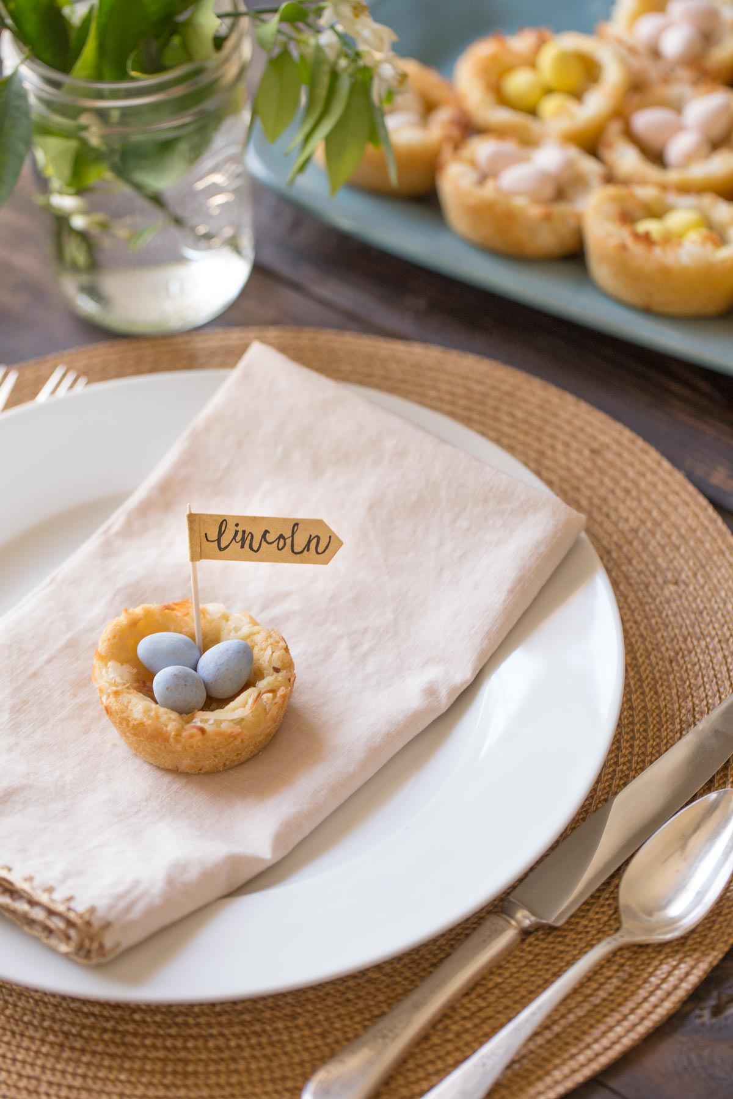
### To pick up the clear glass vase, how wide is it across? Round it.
9 cm

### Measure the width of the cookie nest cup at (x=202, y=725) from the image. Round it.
7 cm

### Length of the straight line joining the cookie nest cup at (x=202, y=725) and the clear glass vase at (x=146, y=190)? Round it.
27 cm

